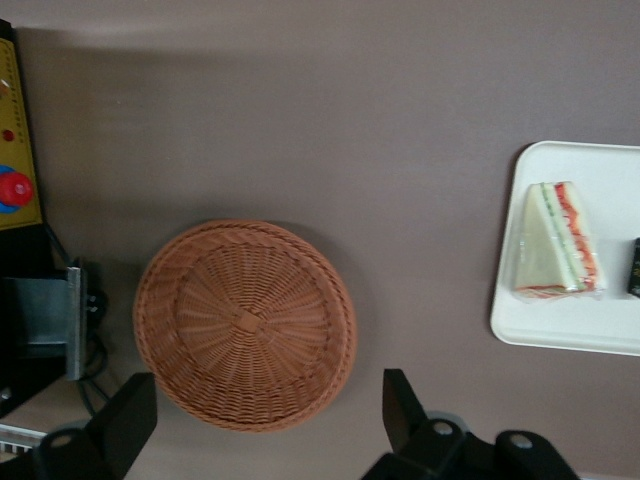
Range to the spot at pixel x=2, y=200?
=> Roughly 45.7 cm
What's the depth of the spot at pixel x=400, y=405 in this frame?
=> Roughly 11.9 cm
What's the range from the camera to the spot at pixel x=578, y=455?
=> Roughly 55.1 cm
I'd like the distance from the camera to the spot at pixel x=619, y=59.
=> Roughly 44.9 cm
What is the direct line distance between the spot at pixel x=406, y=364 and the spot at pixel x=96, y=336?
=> Roughly 45.6 cm
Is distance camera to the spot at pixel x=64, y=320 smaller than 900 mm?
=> Yep
